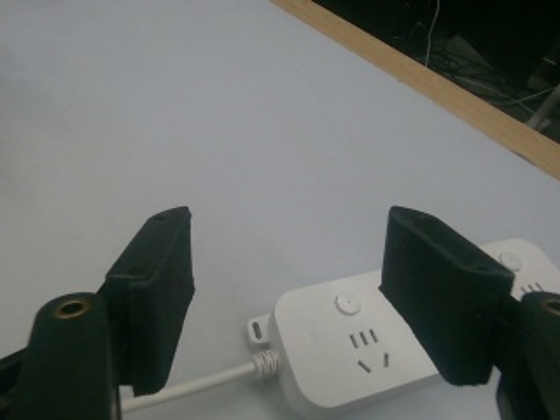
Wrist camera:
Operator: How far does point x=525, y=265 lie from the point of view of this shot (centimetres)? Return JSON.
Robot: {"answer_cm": 27.3}
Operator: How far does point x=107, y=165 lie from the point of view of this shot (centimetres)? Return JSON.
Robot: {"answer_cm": 30.6}
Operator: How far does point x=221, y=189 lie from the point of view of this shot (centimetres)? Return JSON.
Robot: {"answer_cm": 31.1}
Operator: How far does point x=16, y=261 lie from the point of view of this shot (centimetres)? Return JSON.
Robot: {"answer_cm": 23.9}
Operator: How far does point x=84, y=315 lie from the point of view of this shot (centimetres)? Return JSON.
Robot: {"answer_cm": 5.9}
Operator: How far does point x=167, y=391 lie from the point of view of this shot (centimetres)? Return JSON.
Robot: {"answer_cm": 18.9}
